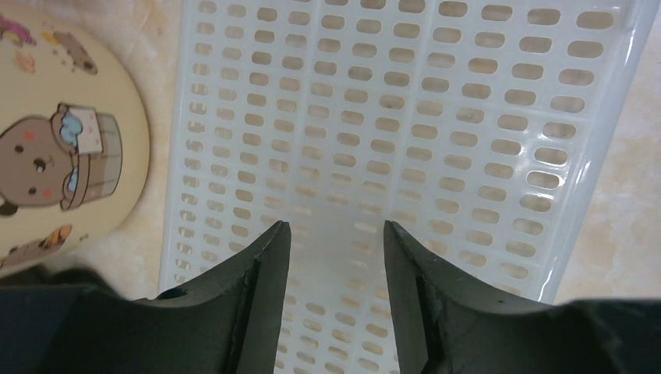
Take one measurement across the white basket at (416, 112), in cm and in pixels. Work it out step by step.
Physical size ≈ 32.9 cm
Edge pixels: (167, 186), (593, 186)
Apparent size = 593 − 167 = 426 px
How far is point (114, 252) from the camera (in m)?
0.340
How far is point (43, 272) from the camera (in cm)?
36.3
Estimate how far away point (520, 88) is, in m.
0.211
